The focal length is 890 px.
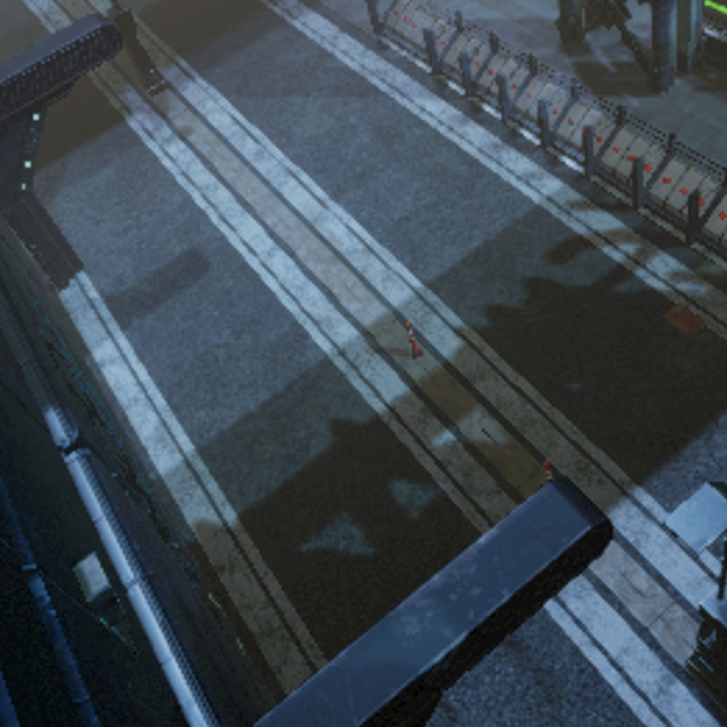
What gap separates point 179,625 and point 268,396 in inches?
326

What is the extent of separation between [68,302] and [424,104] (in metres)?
8.85

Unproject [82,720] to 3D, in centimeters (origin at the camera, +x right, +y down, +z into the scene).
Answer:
(-126, 152, 431)

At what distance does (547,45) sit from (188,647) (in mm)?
16131

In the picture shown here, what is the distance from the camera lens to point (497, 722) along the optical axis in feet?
41.8

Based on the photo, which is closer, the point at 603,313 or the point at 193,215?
the point at 603,313

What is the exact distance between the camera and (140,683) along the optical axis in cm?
655

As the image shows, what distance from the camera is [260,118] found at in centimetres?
2034

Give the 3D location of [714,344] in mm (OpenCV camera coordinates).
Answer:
(5599, -464, 14849)

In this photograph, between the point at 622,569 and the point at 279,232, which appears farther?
the point at 279,232

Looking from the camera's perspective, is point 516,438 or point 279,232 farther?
point 279,232

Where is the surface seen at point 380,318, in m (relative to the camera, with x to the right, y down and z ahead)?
(0.28, -0.94, 16.47)

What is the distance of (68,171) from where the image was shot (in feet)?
68.2

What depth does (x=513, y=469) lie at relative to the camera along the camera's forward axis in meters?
14.4

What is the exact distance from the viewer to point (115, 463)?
10366 mm

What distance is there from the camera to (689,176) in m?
15.9

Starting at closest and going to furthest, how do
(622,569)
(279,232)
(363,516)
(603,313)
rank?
1. (622,569)
2. (363,516)
3. (603,313)
4. (279,232)

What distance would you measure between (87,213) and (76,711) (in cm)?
1723

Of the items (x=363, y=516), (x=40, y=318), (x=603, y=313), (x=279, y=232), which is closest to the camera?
(x=40, y=318)

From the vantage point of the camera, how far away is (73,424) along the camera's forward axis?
9.25m

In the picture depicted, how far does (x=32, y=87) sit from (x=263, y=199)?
17.8 feet

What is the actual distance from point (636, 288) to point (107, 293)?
10353 millimetres

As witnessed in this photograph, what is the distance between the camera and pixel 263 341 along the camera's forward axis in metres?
16.8
